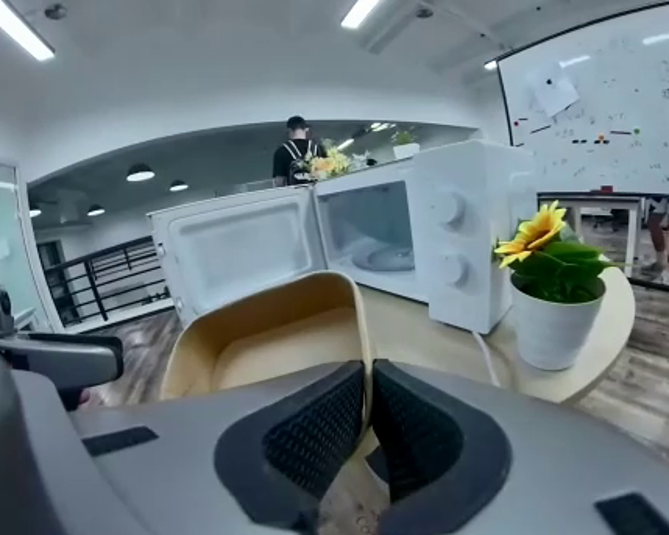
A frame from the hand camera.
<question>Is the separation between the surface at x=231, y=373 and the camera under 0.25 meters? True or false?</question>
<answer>True</answer>
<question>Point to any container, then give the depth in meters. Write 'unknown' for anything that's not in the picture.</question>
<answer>x=259, y=339, 0.18 meters</answer>
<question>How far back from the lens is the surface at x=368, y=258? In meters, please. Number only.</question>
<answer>0.58</answer>
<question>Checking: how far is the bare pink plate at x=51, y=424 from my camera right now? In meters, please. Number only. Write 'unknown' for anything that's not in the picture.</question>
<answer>unknown</answer>
